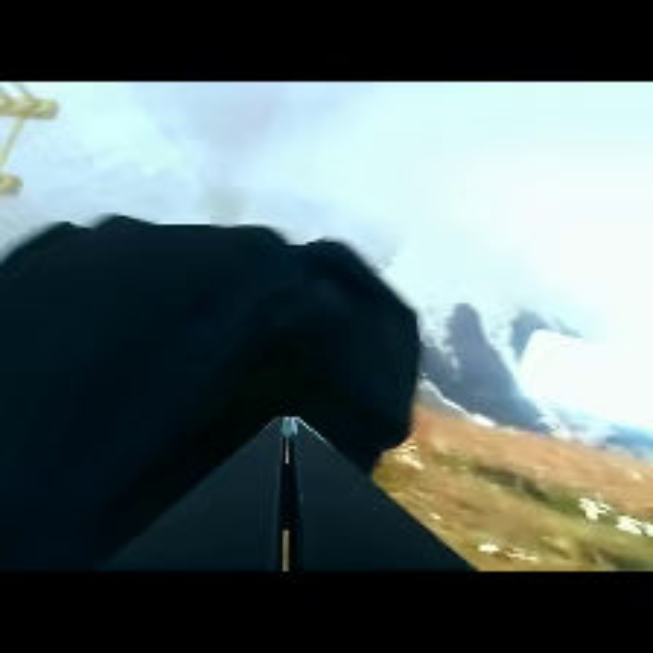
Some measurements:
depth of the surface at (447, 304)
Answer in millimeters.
Approximately 549mm.
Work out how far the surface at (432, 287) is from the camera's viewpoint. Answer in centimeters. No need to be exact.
Looks like 56cm.
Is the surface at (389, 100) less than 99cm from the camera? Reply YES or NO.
YES
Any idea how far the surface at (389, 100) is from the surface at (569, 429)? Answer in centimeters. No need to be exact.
Roughly 36cm.
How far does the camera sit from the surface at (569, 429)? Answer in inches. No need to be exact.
19in, roughly.
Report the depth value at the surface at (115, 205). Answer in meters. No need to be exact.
It's about 0.71m away.
